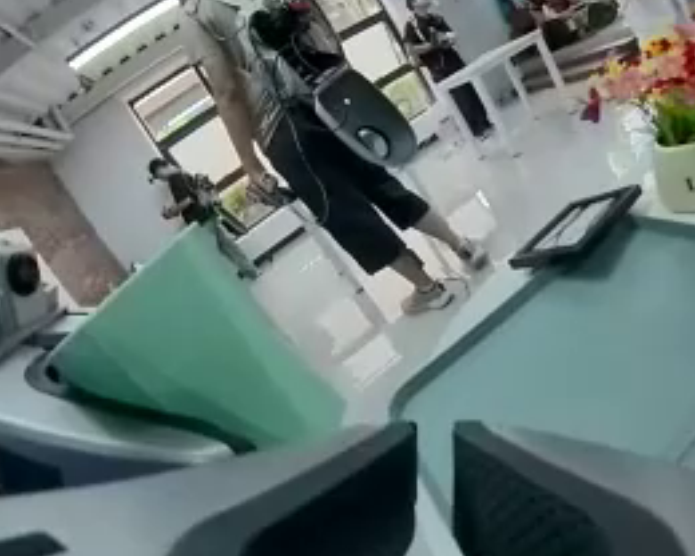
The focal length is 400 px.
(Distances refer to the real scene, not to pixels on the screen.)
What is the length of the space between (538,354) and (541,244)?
157mm

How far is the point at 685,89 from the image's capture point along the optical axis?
9.80 inches

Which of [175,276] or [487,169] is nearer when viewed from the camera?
[175,276]

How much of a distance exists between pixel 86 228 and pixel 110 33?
7.659ft

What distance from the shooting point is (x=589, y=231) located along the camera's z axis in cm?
37.0

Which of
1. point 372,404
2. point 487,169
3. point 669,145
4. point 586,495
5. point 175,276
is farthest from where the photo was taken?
point 487,169

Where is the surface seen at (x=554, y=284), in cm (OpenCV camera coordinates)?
(21.6, 1.1, 38.9)

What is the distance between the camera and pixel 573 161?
212.4 cm

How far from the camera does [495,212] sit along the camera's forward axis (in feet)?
7.26

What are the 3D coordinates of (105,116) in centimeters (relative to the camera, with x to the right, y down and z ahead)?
(-279.4, -172.0, 414.7)

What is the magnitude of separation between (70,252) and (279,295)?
2.23 meters

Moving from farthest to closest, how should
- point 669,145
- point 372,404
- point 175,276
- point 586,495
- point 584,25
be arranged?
point 584,25 > point 372,404 > point 669,145 > point 175,276 > point 586,495

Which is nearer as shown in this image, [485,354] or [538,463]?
[538,463]

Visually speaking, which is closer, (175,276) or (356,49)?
(175,276)

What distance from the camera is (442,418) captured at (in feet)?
1.13

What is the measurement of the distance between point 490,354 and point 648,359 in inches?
5.90

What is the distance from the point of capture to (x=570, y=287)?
368 mm

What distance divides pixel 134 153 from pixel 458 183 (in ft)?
11.85

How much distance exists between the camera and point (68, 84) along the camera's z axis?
3489mm

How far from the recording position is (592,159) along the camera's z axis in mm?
2000

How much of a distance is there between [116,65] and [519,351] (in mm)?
5091

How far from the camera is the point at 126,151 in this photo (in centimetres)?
429.7

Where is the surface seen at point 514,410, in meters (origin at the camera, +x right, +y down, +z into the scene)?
(0.129, 0.109, 0.300)
